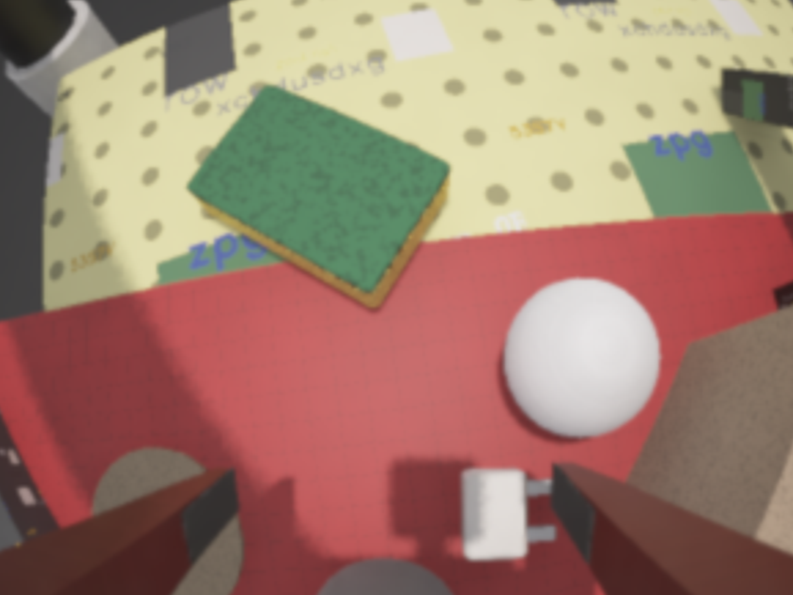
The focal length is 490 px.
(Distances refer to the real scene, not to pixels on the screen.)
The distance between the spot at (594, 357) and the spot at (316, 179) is 5.7 inches.
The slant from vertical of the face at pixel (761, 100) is 0°.
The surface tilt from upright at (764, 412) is 0°.
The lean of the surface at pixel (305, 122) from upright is 90°.
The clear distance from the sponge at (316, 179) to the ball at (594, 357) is 2.3 inches.
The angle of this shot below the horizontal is 75°.
